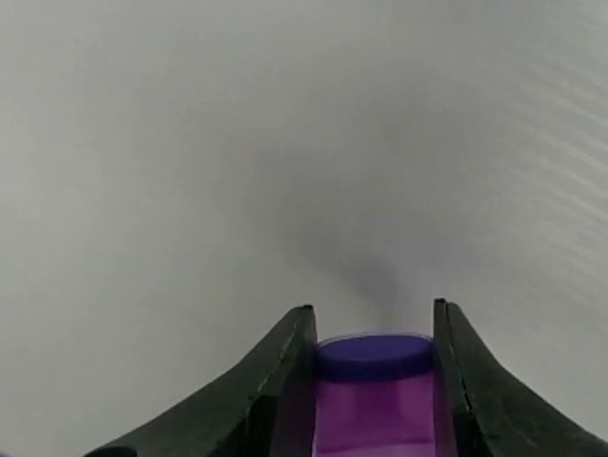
**Depth check: is the spot at pixel [594, 118] in front of the spot at pixel [134, 348] from the camera's point of view? Return JSON.**
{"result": true}

**what depth is the spot at pixel [111, 200] at
I need it in centimeters. Return JSON.**
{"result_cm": 19.5}

**Given the spot at pixel [553, 0] and the spot at pixel [293, 184], return the one farther from the camera. Return JSON.**
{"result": "spot at pixel [293, 184]"}

**Need to know the nearer one: the spot at pixel [257, 450] or the spot at pixel [339, 363]. Return JSON.**
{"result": "spot at pixel [257, 450]"}

**Say how far the spot at pixel [134, 348] is from the spot at pixel [594, 118]. I need it in centimeters. Return JSON.**
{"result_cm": 13.6}

